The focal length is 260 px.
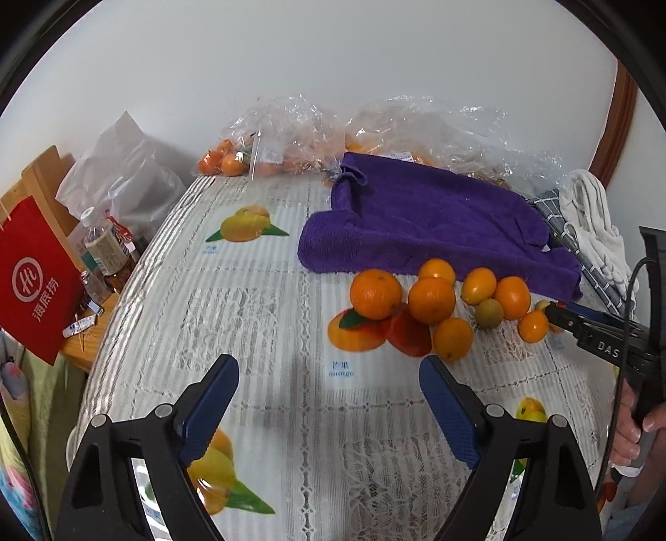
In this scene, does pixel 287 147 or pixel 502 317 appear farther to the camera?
pixel 287 147

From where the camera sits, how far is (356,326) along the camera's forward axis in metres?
0.19

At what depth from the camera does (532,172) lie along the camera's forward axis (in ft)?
1.06

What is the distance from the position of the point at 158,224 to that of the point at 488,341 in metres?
0.51

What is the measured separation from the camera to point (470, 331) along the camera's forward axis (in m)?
0.17

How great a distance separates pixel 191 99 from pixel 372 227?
1.409 ft

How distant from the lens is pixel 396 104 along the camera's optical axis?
13.76 inches

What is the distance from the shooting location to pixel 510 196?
344mm

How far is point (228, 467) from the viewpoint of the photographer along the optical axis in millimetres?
113

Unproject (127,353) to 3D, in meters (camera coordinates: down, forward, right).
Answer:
(0.052, 0.153, -0.163)

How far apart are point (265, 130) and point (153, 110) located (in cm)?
30.0

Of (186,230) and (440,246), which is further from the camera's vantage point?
(186,230)

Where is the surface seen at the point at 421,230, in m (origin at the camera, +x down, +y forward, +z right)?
(-0.066, 0.277, 0.105)

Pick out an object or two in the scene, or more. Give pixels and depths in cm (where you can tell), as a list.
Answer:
- white bag (121, 178)
- red paper bag (33, 274)
- purple towel (437, 217): 30.1 cm

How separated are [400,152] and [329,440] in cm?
40.2

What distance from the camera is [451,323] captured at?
0.17 metres

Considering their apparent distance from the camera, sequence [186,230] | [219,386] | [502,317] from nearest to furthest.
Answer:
[219,386], [502,317], [186,230]

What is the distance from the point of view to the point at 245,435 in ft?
0.43
